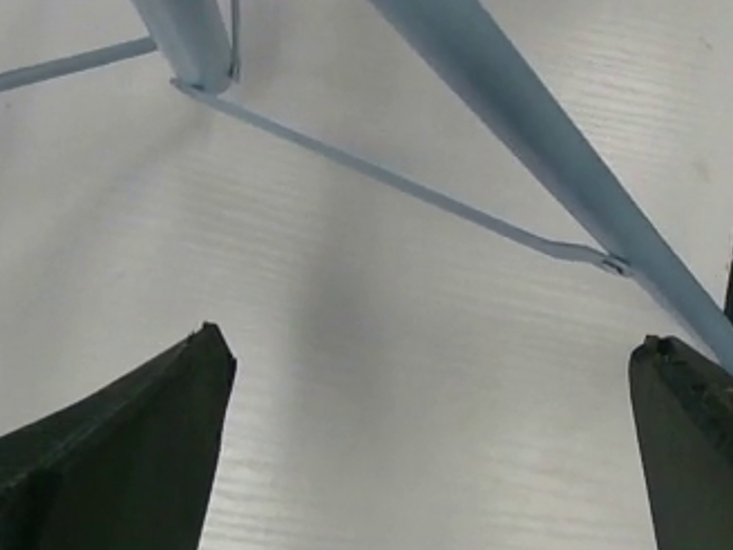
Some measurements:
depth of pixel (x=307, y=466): 315 mm.
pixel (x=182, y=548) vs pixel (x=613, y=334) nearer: Pixel (x=182, y=548).
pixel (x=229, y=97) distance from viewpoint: 321 mm.
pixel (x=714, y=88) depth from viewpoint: 325 mm.
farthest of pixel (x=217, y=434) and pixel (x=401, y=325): Pixel (x=401, y=325).
